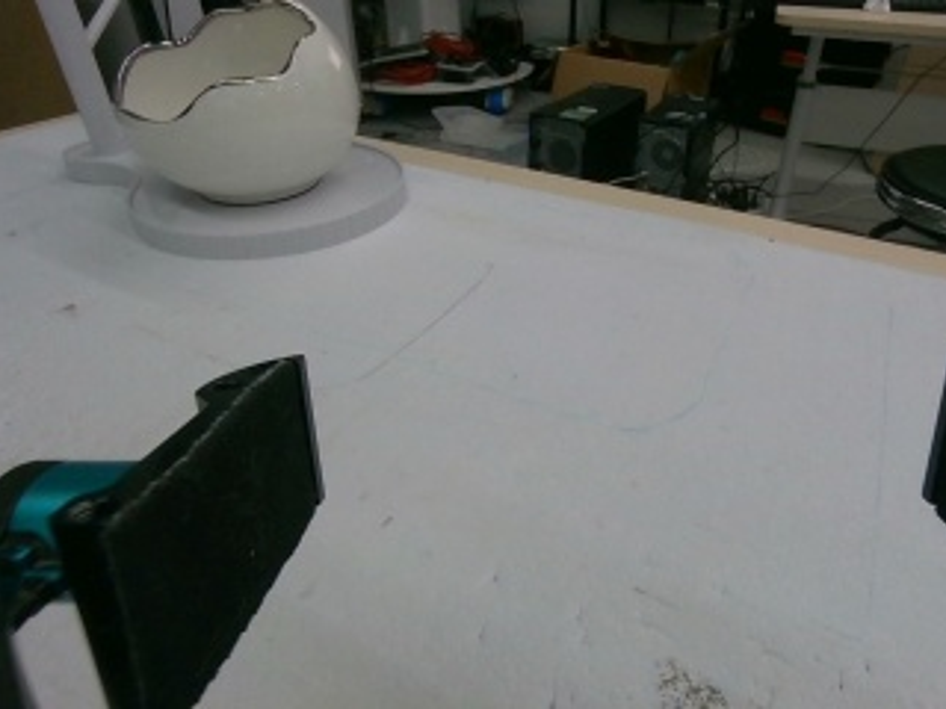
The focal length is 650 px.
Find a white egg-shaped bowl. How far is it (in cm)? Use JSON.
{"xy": [237, 96], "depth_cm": 32.4}
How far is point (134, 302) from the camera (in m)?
0.318
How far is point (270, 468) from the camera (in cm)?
7.9
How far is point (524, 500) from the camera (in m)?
0.221
